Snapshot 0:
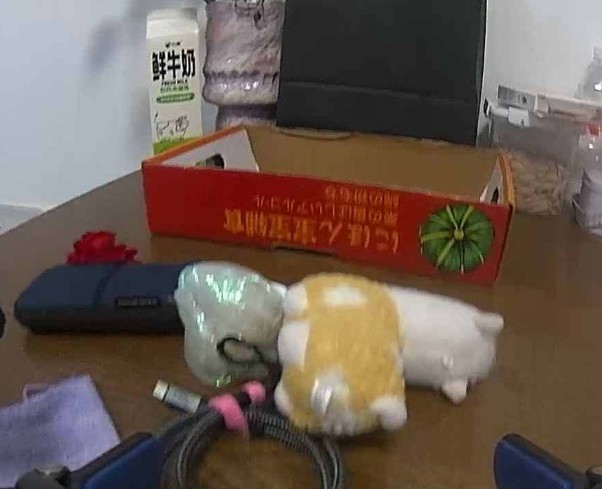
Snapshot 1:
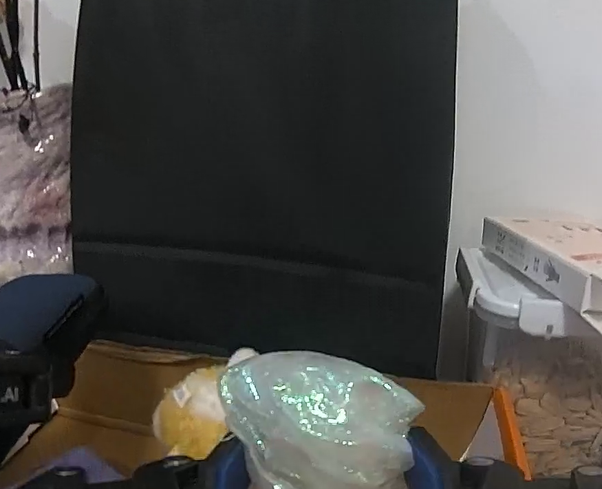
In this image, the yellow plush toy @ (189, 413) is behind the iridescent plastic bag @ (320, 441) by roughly 83 mm.
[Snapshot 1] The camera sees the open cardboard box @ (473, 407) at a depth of 261 mm.
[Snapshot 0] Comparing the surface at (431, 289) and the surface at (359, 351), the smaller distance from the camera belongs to the surface at (359, 351).
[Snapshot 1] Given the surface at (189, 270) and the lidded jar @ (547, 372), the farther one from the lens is the surface at (189, 270).
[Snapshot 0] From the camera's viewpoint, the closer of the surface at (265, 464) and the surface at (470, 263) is the surface at (265, 464).
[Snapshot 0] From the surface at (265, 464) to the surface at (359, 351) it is 71 mm.
